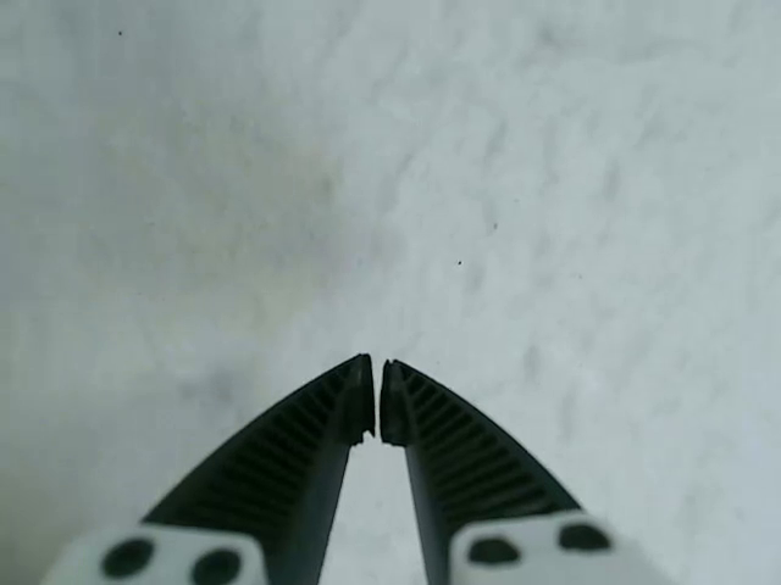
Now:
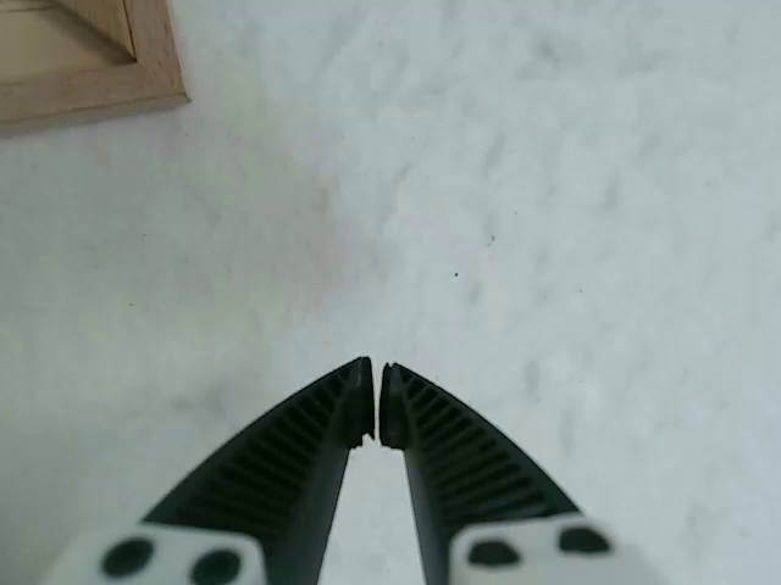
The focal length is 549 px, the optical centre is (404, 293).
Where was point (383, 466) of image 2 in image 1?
[386, 452]
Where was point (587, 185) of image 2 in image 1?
[588, 174]
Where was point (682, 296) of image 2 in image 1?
[681, 284]
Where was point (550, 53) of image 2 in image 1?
[553, 40]
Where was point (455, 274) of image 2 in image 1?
[459, 263]
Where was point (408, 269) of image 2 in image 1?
[410, 258]
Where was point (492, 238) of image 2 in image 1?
[493, 226]
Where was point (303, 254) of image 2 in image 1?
[306, 243]
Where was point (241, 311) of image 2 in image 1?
[244, 300]
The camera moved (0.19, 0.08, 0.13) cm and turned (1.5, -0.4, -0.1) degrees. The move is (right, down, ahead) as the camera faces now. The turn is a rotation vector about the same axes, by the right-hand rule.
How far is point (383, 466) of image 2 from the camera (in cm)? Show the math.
In image 1: (386, 452)
Lens distortion: small
Without the rotation = (386, 452) rotated by (-1.5, 0.4, 0.1) degrees = (389, 468)
Shift in x = 389 − 383 = 6 px, too small to triangulate
Depth by eye ≈ 16.7 cm
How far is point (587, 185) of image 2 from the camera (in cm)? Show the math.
In image 1: (588, 174)
Lens distortion: small
Without the rotation = (588, 174) rotated by (-1.5, 0.4, 0.1) degrees = (591, 189)
Shift in x = 591 − 587 = 4 px, too small to triangulate
Depth by eye ≈ 16.9 cm
